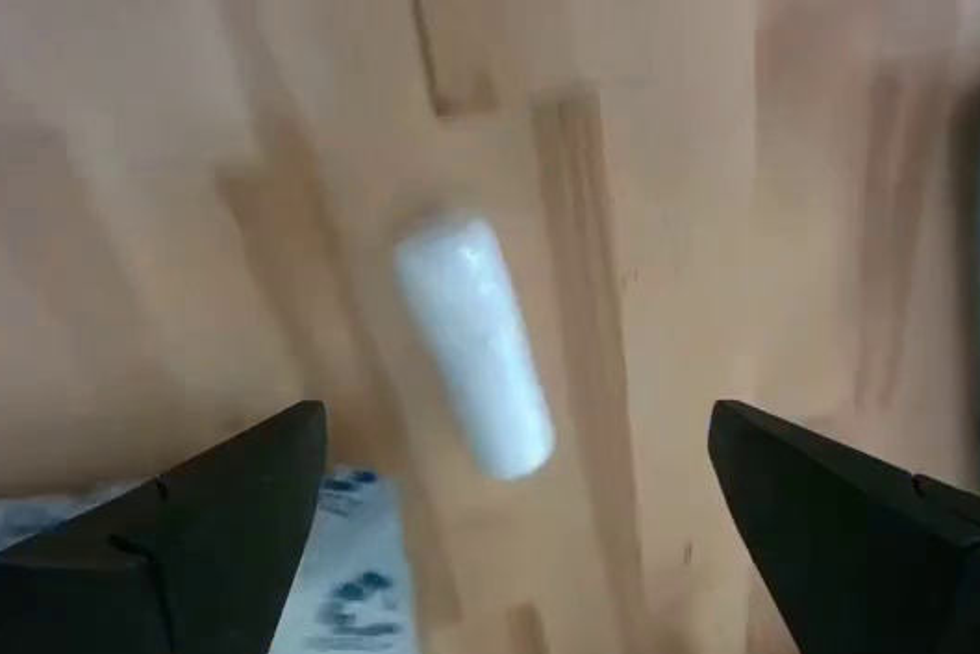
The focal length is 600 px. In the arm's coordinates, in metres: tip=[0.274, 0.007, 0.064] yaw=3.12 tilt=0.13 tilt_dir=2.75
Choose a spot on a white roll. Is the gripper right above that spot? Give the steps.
White roll: pixel (477, 373)
Spot straight below the gripper: (494, 323)
Offset right in the image ≈ -0.004 m
Offset up in the image ≈ -0.015 m
Image right, in the arm's axes = (cos(yaw), sin(yaw)) = (cos(3.12), sin(3.12)) = (-1.000, 0.022)
Image up, in the arm's axes = (-sin(yaw), cos(yaw)) = (-0.022, -1.000)
Move = offset right × image right + offset up × image up = -0.004 × (-1.000, 0.022) + (-0.015) × (-0.022, -1.000) = (0.004, 0.015) m
New position = tip + move = (0.274, 0.007) + (0.004, 0.015) = (0.278, 0.022) m
Length of the move = √(0.004² + 0.015²) = 0.016 m
Lined up (within 0.02 m)? 0.016 < 0.02, so yes
